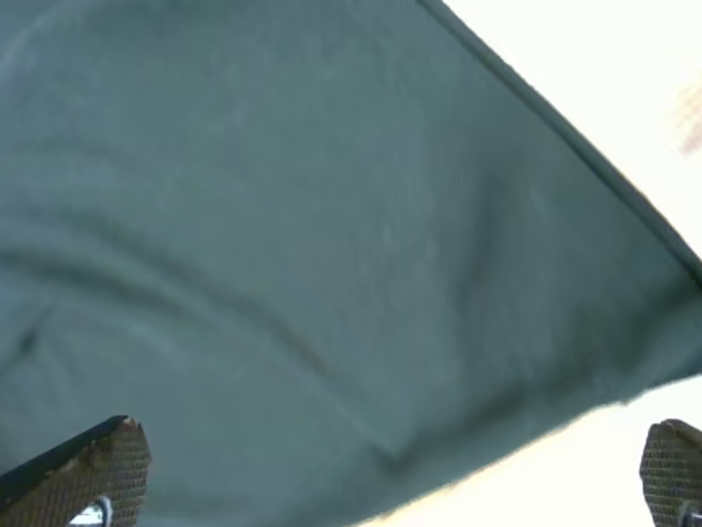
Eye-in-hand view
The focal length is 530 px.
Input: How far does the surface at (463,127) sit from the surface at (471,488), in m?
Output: roughly 0.168 m
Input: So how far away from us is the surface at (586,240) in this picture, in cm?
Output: It's about 17.9 cm away.
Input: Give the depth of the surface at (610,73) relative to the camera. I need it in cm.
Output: 15.5 cm or so.
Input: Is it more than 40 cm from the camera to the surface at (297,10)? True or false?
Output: false
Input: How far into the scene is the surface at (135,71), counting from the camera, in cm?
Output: Estimated at 23.8 cm.
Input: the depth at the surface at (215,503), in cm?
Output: Roughly 34.9 cm.
